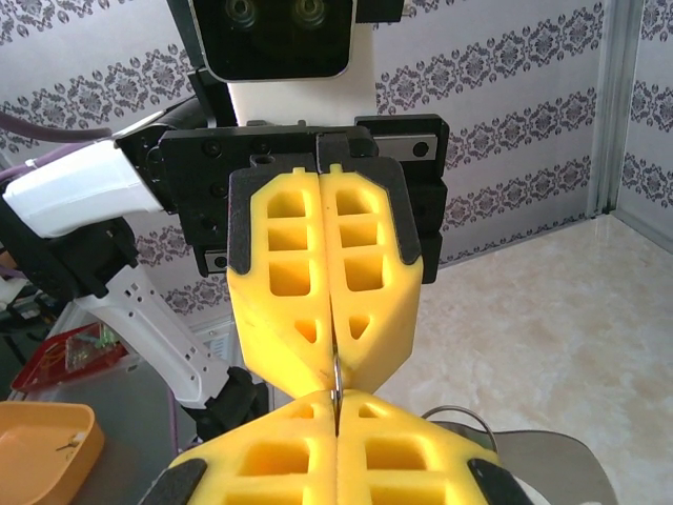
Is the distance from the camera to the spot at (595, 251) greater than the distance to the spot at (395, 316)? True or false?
True
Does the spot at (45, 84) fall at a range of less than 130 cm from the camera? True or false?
True
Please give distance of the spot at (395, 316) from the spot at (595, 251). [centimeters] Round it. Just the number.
79
